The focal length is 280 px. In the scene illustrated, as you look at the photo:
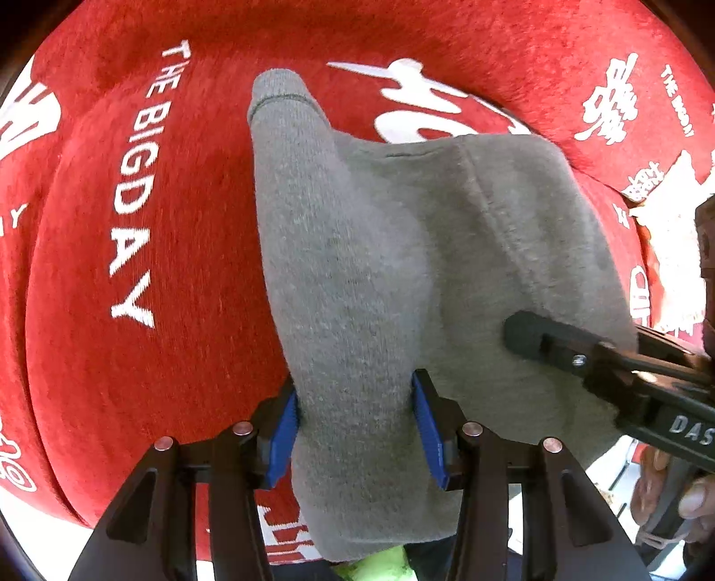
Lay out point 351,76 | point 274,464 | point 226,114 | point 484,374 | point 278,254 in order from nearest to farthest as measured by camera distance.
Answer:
1. point 274,464
2. point 278,254
3. point 484,374
4. point 226,114
5. point 351,76

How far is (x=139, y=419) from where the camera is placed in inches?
4.78

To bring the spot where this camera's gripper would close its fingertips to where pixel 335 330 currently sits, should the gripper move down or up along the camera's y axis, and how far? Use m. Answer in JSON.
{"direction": "up", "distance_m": 0.025}

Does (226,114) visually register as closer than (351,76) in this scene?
Yes

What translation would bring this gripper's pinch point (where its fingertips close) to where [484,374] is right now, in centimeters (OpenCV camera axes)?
(6.6, 0.1, 0.0)

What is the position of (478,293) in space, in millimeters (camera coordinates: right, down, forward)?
(62, -6, 133)

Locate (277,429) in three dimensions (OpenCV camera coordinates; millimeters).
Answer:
(-26, 40, 80)

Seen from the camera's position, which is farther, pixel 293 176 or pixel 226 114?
pixel 226 114

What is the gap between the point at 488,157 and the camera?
0.456 feet

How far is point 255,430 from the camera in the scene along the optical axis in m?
0.08

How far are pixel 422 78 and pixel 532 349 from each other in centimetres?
32.9

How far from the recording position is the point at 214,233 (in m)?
0.15

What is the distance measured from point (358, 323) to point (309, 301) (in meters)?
0.02

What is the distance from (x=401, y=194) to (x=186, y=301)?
0.489ft

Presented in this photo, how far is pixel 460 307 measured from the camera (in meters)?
0.14

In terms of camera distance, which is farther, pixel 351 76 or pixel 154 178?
pixel 351 76

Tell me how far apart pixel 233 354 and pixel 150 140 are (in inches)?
7.49

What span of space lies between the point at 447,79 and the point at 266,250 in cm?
32.5

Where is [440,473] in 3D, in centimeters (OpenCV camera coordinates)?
(2.4, 5.0, 6.9)

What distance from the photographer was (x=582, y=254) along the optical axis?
0.11 metres

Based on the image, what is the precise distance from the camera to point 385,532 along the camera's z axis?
10.4 centimetres

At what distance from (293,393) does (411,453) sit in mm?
58

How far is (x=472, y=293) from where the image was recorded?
0.14 meters

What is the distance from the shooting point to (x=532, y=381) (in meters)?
0.12

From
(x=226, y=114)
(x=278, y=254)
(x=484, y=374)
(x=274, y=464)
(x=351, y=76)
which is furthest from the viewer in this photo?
(x=351, y=76)

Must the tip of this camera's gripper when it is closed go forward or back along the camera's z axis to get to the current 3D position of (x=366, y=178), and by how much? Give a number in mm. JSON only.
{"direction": "forward", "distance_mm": 32}

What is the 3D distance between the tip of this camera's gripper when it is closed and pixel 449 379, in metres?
0.05
